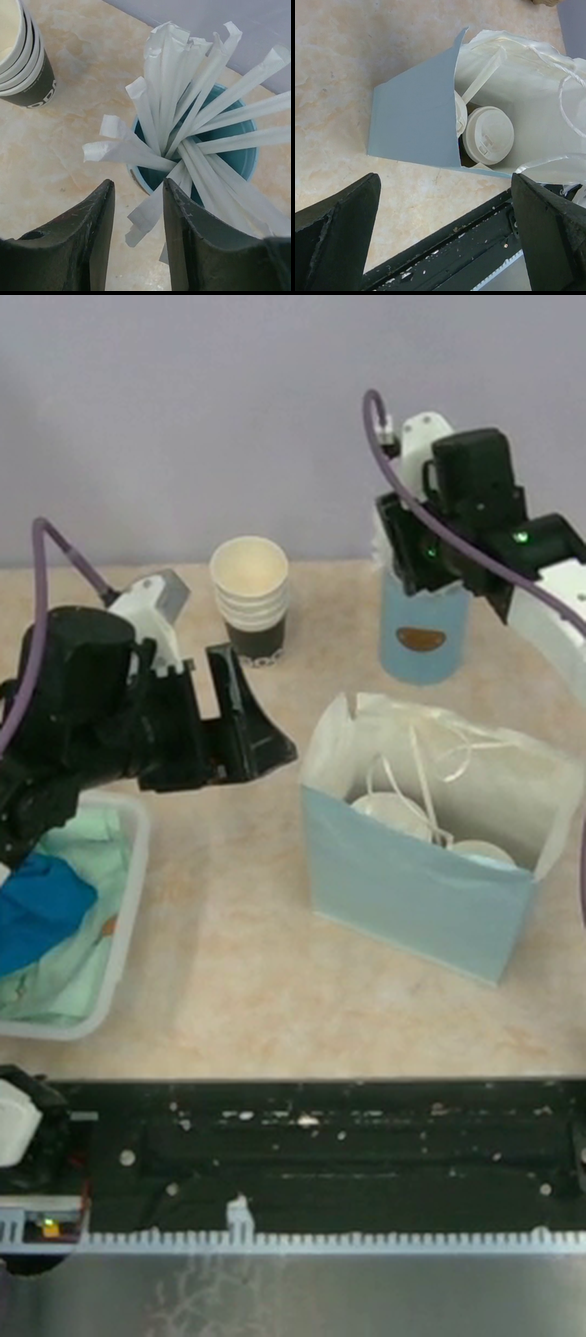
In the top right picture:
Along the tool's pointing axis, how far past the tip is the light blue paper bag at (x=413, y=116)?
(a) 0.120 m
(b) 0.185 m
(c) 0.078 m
(a) 0.120 m
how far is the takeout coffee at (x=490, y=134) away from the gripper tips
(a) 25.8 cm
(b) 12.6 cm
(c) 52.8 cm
(a) 25.8 cm
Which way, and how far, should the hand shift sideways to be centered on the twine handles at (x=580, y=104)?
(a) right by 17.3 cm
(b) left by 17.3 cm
(a) right by 17.3 cm
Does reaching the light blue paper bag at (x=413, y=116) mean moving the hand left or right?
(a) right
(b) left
(b) left
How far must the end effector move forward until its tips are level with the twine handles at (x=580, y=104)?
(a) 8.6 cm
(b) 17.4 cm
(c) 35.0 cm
(b) 17.4 cm
